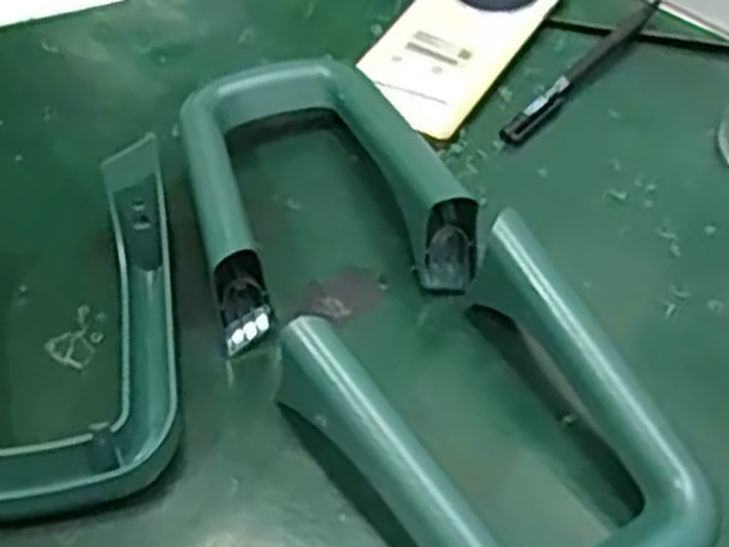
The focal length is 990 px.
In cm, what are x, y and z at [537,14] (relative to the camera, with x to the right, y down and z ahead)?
(10.2, -15.4, 59.5)

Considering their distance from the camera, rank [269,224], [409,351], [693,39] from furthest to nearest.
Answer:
[693,39] > [269,224] > [409,351]

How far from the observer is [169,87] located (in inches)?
22.61

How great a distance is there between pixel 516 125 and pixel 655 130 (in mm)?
77

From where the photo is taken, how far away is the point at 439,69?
570 mm

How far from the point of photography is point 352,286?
484 mm

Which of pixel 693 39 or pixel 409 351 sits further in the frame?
pixel 693 39

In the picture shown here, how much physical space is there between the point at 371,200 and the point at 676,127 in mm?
175

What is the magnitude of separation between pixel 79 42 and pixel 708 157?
375mm

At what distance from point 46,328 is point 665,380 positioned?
28.9cm

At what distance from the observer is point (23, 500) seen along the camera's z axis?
0.391m

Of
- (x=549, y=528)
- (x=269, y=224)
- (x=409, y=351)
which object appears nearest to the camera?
(x=549, y=528)

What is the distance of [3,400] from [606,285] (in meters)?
0.289

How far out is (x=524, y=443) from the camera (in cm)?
43.1

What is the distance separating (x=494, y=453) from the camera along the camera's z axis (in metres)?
0.426

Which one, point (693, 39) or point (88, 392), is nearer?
point (88, 392)

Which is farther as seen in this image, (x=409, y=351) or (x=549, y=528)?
(x=409, y=351)

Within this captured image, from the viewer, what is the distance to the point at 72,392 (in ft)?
1.462

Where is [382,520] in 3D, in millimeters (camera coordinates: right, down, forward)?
(7, 103, 412)

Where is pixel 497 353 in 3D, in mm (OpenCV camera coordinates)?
(62, 38, 466)

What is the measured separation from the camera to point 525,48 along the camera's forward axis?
0.589 metres

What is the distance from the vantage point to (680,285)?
484 millimetres

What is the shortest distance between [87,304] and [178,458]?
0.324 ft
